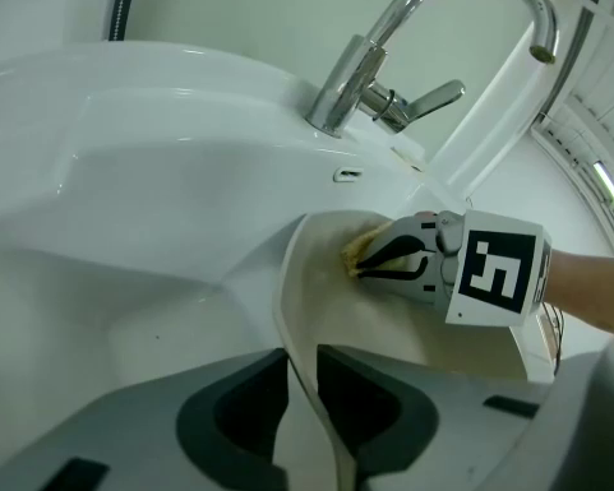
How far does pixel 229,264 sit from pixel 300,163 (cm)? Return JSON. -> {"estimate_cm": 10.6}
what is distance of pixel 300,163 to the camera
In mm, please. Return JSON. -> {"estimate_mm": 150}
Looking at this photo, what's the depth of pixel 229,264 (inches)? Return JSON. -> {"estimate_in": 6.4}
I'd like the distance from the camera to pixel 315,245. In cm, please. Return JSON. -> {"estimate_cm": 21.1}
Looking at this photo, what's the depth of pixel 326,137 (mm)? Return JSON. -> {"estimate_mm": 185}
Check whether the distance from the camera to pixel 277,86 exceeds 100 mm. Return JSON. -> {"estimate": true}
